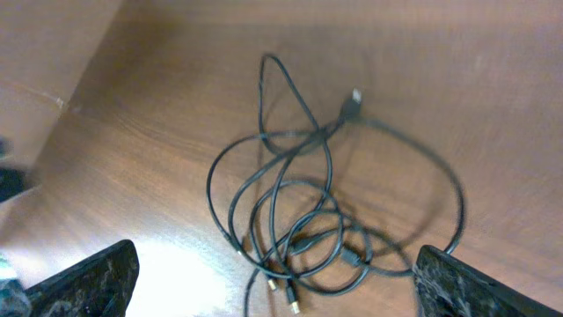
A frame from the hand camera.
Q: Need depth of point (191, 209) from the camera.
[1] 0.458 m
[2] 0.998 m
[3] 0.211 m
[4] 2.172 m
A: [1]
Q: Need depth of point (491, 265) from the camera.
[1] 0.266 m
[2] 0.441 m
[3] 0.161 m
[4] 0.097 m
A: [1]
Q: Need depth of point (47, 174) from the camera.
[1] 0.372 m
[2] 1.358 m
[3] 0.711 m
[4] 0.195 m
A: [3]
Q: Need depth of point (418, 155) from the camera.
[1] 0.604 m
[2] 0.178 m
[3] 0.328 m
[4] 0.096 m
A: [3]
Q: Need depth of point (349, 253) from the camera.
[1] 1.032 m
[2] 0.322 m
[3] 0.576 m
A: [2]
